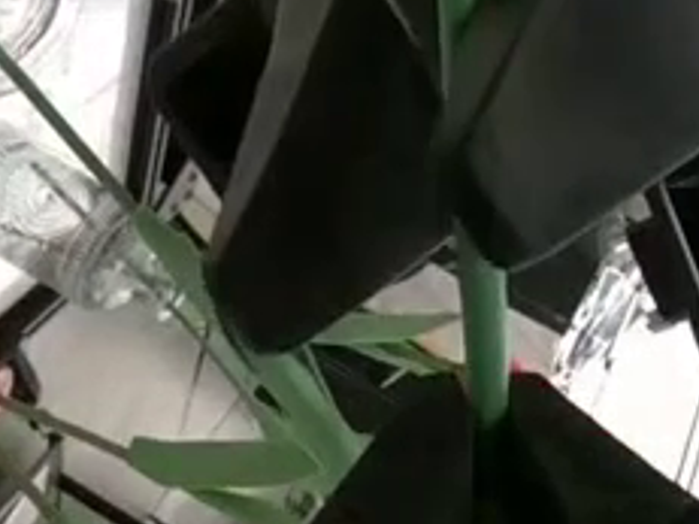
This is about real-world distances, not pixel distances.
distance from the point at x=282, y=237 to the point at x=10, y=68 is roughly 7 inches
Of the pair the point at x=10, y=68 and the point at x=482, y=431, the one farther out is the point at x=10, y=68.
From where the picture was taken, the point at x=494, y=371 is about 4 inches away.
